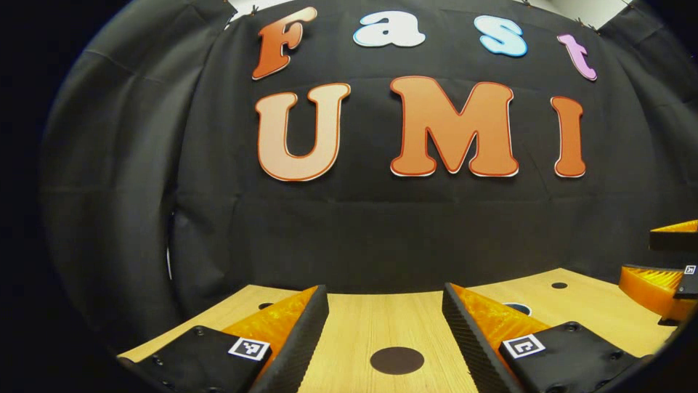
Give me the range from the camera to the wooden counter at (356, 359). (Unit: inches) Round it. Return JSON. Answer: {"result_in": 12}
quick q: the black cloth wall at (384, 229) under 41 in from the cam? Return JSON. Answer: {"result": true}
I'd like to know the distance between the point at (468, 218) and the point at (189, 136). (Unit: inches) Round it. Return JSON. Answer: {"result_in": 35}
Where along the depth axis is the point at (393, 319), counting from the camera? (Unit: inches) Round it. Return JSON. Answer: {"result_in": 18}
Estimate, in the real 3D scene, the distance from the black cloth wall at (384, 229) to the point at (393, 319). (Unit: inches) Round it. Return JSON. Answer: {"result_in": 10}
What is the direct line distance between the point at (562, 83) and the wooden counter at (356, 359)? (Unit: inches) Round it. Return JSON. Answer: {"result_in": 42}
